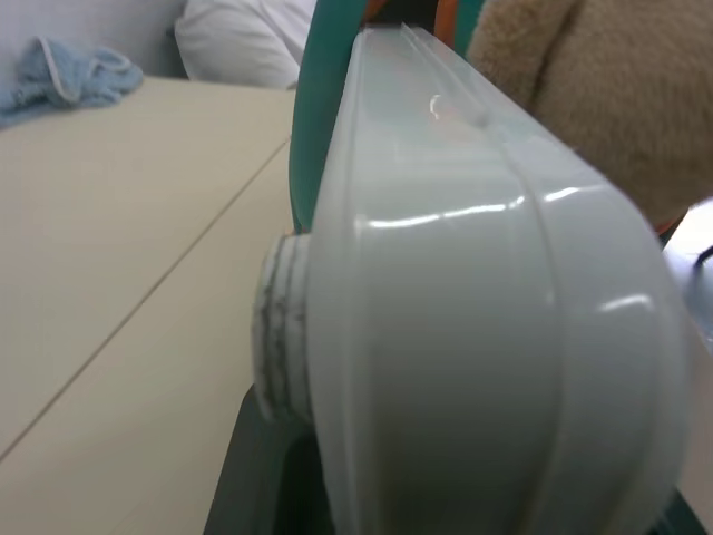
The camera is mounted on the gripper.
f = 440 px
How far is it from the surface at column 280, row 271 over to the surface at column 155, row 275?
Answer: About 0.318 metres
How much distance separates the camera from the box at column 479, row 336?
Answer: About 0.049 metres
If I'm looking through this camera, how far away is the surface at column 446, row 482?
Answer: About 0.051 metres
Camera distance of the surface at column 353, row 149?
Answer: About 0.069 metres
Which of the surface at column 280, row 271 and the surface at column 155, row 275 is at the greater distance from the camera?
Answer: The surface at column 155, row 275
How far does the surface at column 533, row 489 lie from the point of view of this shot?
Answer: About 0.052 metres
